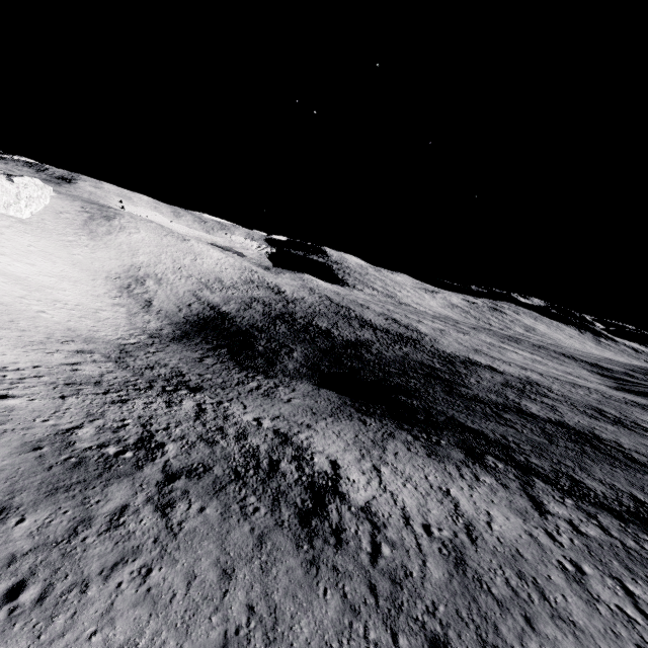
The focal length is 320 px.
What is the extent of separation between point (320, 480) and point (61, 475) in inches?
453

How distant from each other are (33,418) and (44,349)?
18.5 m

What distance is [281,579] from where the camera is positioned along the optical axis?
409 inches

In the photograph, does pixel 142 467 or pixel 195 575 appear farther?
pixel 142 467

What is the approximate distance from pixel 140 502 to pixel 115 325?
47202mm

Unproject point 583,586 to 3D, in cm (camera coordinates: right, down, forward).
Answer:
(1053, 1065, 1313)

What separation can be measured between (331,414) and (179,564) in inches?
847

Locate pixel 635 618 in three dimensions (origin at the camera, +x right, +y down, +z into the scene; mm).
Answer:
(11584, 10943, 12055)

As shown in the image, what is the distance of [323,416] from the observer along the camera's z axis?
1174 inches

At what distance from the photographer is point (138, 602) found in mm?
8562

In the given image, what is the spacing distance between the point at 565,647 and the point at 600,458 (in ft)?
85.5

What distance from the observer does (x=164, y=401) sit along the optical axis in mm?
25562

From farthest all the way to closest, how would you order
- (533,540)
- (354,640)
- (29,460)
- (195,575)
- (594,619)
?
(533,540), (29,460), (594,619), (195,575), (354,640)

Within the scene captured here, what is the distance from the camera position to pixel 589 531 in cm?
1753

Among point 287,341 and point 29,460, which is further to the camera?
point 287,341

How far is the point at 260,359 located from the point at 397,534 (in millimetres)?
38243

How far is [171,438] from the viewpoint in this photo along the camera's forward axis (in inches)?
738

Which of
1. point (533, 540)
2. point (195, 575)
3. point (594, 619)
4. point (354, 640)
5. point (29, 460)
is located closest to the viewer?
point (354, 640)

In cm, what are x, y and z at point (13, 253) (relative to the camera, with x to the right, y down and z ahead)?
(-4990, -1131, 5209)

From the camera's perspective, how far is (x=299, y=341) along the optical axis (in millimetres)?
62875

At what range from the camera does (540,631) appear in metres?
10.6

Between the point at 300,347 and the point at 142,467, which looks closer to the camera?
the point at 142,467

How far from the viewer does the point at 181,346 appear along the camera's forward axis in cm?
5012
